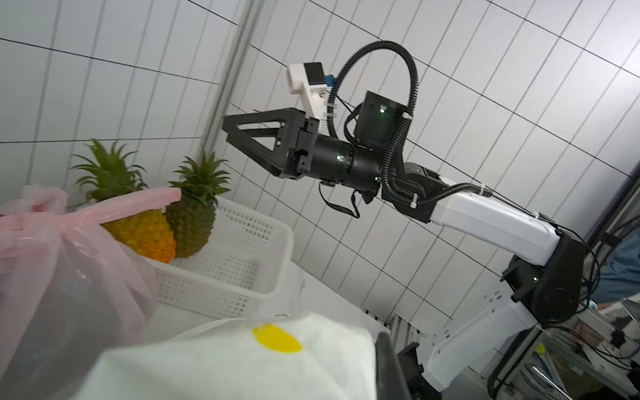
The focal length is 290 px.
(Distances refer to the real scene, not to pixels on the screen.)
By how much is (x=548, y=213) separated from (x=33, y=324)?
0.868m

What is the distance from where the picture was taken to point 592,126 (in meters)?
0.530

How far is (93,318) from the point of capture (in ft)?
1.376

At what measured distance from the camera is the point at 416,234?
0.741 m

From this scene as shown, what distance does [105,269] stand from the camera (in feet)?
1.358

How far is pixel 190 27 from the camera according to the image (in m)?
0.687

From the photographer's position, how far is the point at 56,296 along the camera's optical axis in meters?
0.386

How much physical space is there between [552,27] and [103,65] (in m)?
0.893

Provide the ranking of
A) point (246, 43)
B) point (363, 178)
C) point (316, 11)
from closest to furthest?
point (363, 178) < point (316, 11) < point (246, 43)

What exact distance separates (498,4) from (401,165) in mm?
486

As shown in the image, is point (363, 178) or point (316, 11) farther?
point (316, 11)

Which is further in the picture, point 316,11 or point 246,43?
point 246,43

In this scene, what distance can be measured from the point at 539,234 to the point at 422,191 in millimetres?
168

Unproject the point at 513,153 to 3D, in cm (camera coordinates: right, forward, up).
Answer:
(44.4, 60.2, 10.0)

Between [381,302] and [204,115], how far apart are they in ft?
2.313

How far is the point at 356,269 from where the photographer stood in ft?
2.735

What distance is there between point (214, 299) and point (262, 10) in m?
0.674

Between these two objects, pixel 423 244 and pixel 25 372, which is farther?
pixel 423 244

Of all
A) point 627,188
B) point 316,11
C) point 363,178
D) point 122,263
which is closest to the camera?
point 363,178

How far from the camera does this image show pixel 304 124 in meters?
0.345

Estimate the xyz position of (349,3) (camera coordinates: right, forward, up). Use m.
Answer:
(0.075, 0.684, 0.454)

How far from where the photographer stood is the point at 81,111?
24.26 inches

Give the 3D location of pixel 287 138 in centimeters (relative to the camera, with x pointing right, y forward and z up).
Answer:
(-3.4, 33.5, 6.6)
